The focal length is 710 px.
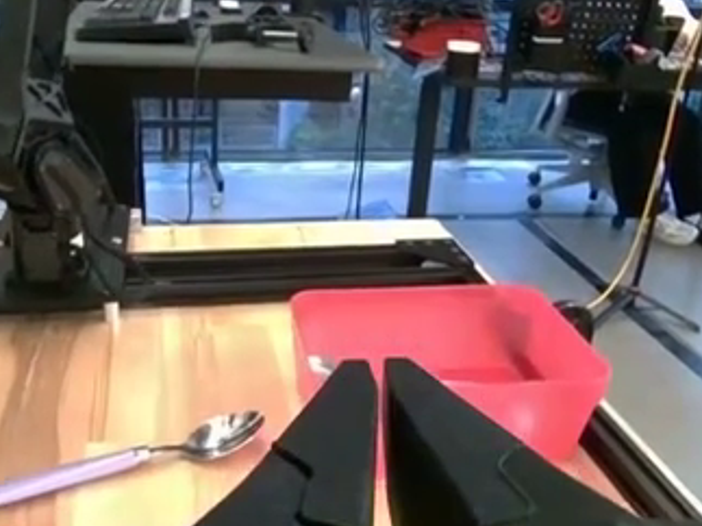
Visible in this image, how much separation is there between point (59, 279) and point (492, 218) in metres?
2.85

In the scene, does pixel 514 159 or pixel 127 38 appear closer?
pixel 127 38

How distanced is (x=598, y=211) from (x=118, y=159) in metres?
2.90

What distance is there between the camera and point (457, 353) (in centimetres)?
54.1

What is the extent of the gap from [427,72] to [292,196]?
3.288ft

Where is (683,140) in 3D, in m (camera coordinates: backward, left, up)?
(-3.013, -1.383, 0.512)

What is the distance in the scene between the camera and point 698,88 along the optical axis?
2.43 m

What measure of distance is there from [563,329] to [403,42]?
221.3 cm

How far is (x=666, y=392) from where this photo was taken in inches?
81.99

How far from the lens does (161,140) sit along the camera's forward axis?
3.27 m

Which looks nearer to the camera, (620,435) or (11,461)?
(11,461)

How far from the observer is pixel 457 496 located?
0.218 ft

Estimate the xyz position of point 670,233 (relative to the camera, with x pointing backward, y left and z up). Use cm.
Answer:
(-310.9, -137.2, 12.6)

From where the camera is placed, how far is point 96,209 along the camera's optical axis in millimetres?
568

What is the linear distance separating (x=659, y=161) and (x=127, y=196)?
7.482 feet

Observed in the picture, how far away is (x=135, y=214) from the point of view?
744 millimetres

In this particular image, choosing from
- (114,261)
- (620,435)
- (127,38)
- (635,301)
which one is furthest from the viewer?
(635,301)

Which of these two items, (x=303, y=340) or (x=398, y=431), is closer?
(x=398, y=431)

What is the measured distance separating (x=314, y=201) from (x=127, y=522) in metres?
2.75

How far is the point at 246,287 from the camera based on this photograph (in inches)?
24.18

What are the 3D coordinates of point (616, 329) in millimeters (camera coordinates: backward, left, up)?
(-2412, -886, -223)

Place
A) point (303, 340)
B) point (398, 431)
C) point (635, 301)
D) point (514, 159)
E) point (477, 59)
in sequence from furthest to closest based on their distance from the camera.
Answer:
point (514, 159) > point (635, 301) > point (477, 59) > point (303, 340) > point (398, 431)

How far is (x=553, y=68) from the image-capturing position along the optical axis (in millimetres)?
2193
